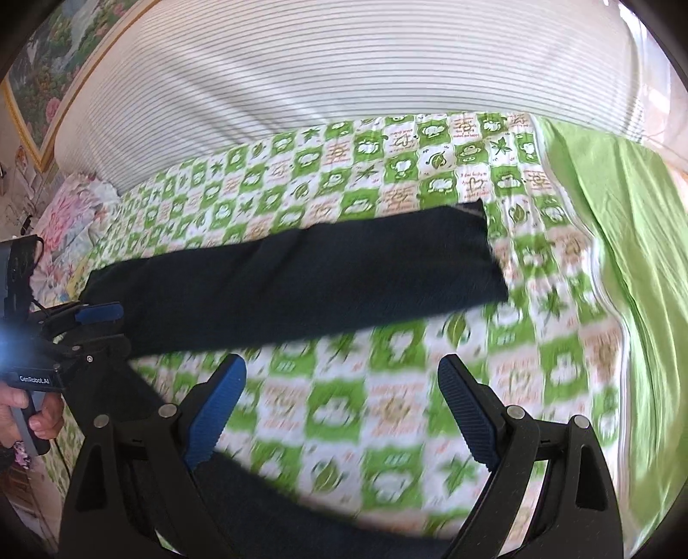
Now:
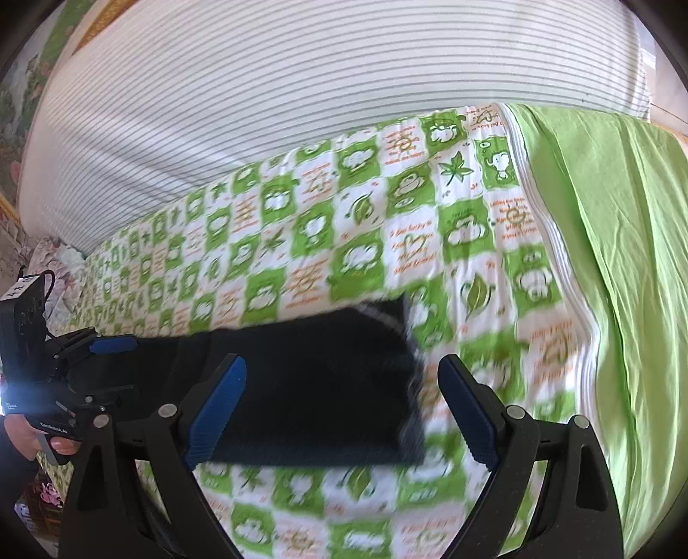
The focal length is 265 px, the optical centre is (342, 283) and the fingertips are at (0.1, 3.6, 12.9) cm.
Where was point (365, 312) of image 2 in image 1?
[455, 207]
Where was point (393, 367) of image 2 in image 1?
[476, 242]
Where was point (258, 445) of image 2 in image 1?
[363, 303]
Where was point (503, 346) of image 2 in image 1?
[539, 243]
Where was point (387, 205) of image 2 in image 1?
[456, 159]
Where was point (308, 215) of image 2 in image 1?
[397, 158]
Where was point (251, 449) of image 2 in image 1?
[355, 310]
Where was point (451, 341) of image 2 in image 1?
[507, 237]
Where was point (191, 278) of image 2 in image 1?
[273, 197]
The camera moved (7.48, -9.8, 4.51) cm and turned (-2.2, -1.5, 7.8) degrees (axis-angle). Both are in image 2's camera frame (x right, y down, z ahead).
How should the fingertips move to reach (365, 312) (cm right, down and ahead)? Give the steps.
Match in image 1: (455, 207)
Lens distortion: too large to triangulate
Estimated depth ≈ 14.7 cm
Right of the camera = (x - centre x) × depth / focal length = (365 - 342) × 14.7 / 265 = 1.3 cm
Down from the camera = (y - centre y) × depth / focal length = (312 - 283) × 14.7 / 265 = 1.6 cm
Offset = (right, down, depth) - fingertips = (1.3, 1.6, 14.7) - (0.1, 3.6, 12.9) = (1.2, -2.0, 1.8) cm
Would closing now pinch that exact spot? no
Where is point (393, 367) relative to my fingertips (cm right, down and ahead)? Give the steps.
Match in image 1: (476, 242)
Lens distortion: too large to triangulate
Estimated depth ≈ 13.4 cm
Right of the camera ≈ 2.7 cm
Down from the camera ≈ 4.5 cm
Offset = (right, down, depth) - fingertips = (2.7, 4.5, 13.4) - (0.1, 3.6, 12.9) = (2.6, 0.9, 0.5) cm
Would closing now pinch that exact spot? maybe
